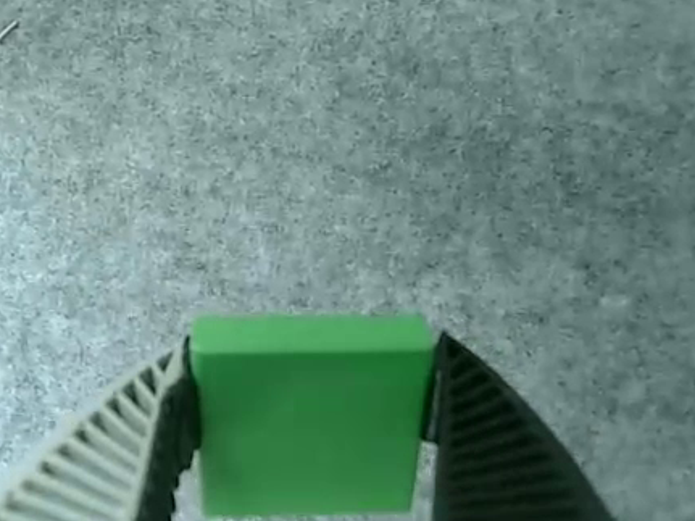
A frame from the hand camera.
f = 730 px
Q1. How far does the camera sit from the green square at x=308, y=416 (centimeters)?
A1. Around 12.0 centimeters.

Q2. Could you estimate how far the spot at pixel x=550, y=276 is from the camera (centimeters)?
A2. Around 21.5 centimeters.

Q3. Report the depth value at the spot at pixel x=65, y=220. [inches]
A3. Around 9.2 inches.

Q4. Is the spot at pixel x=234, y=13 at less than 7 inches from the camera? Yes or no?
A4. No.

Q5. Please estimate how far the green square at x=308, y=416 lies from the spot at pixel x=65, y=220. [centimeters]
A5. Around 14.8 centimeters.

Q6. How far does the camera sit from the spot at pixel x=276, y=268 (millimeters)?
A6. Around 226 millimeters.

